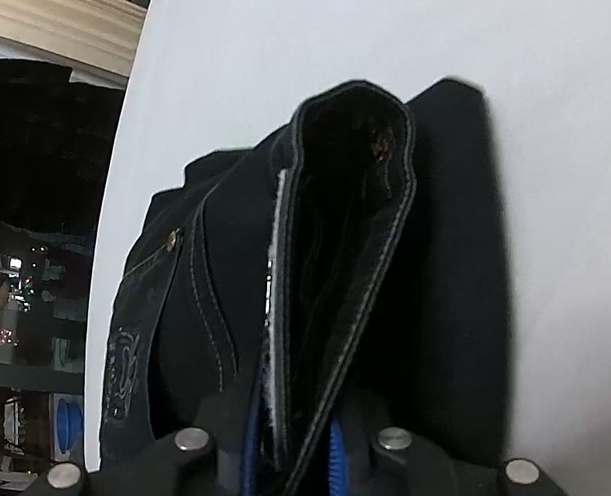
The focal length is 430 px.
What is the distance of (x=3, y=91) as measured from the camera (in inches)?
38.81

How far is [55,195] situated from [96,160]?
0.570ft

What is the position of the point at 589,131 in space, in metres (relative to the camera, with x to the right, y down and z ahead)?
(0.071, -0.029, 0.086)

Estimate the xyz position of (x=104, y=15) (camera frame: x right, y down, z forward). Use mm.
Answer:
(-843, -987, 1463)

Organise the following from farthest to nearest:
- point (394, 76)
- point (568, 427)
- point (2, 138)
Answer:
point (2, 138) → point (394, 76) → point (568, 427)

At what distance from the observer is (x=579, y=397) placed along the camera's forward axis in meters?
0.077

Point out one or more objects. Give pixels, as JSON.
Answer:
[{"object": "jeans", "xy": [344, 239]}]

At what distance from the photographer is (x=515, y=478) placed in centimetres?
6.3

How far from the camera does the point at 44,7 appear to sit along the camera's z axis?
130.0 cm

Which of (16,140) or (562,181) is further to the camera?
(16,140)

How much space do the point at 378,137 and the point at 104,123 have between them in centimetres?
123.7

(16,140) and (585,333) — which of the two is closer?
(585,333)

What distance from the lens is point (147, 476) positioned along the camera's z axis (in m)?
0.064

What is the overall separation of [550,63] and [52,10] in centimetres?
189.2

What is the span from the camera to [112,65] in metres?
1.511

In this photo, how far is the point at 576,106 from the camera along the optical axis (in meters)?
0.090

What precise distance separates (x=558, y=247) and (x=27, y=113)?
4.378 feet

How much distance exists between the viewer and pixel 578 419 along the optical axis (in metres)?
0.076
